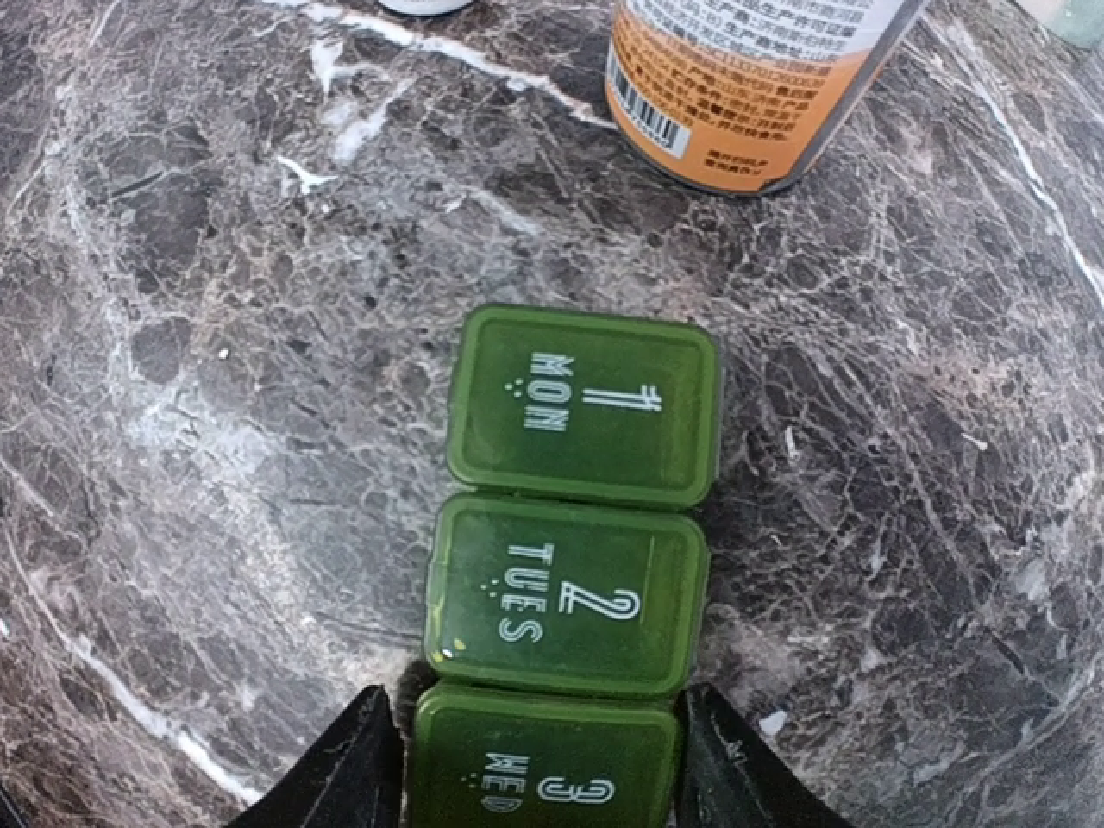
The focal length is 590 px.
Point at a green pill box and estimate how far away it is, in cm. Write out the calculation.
Position in the image: (577, 406)
Opposite edges: (452, 392), (718, 421)
Apparent size = √((718 - 452)² + (421 - 392)²) = 268 px
Real size ≈ 4.0 cm
Depth = focal length · real size / apparent size = 590 · 4.0 / 268 = 8.8 cm
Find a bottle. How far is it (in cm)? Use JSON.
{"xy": [730, 94], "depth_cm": 8.5}
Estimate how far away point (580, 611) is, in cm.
8.1
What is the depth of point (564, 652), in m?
0.080
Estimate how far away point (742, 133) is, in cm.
9.4
